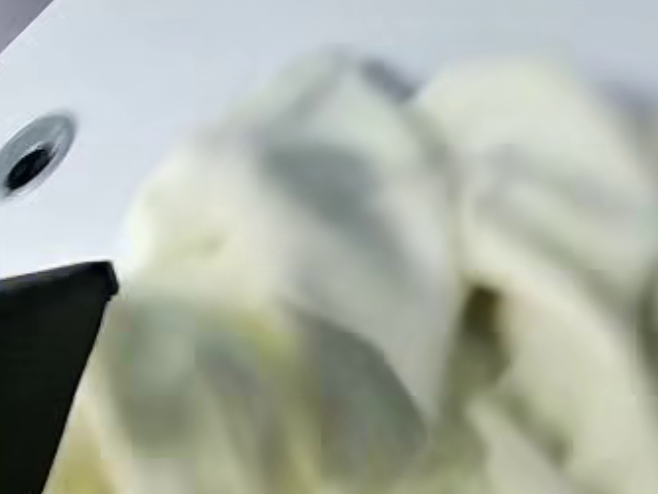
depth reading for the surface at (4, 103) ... 0.447m
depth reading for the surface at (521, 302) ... 0.120m
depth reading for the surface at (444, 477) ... 0.124m
